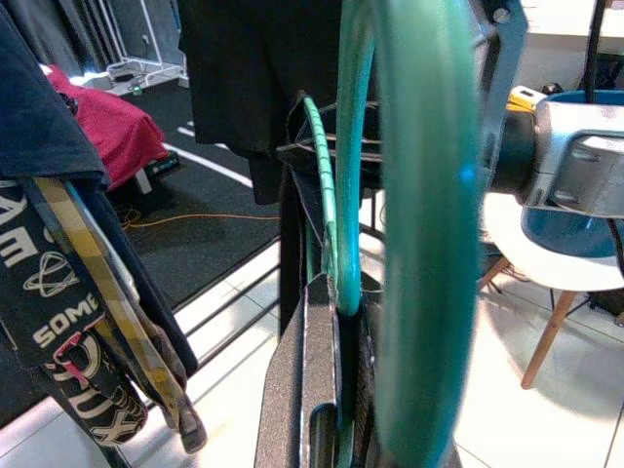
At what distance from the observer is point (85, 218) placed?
0.415 meters

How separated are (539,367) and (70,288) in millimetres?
1033

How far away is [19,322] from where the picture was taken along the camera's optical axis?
407 mm

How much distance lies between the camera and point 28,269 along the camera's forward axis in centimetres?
40.0

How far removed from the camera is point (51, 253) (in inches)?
16.12

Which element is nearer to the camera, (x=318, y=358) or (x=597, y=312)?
(x=318, y=358)

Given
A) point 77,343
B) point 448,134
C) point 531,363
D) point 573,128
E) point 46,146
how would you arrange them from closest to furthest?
point 448,134 < point 573,128 < point 46,146 < point 77,343 < point 531,363

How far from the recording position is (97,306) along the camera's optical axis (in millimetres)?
458

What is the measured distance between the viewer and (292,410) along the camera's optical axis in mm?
67

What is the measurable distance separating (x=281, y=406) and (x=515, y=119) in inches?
8.19

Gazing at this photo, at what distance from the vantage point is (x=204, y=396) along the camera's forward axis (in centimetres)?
102.4

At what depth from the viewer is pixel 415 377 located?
0.076 meters

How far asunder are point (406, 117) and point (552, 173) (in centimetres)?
17.7

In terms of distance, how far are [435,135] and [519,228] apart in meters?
1.007

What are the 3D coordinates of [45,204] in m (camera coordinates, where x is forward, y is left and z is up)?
(0.387, 0.266, 0.027)

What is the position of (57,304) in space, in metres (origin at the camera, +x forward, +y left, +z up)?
(0.427, 0.281, -0.079)

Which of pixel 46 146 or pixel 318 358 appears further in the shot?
pixel 46 146

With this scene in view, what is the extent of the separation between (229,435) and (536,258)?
32.64 inches

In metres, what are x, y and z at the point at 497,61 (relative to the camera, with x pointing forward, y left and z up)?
(0.182, -0.085, 0.079)

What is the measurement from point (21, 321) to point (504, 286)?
124.2 cm

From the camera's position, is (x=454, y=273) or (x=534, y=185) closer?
(x=454, y=273)

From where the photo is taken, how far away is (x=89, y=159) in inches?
15.54

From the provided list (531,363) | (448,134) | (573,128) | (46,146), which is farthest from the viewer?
(531,363)
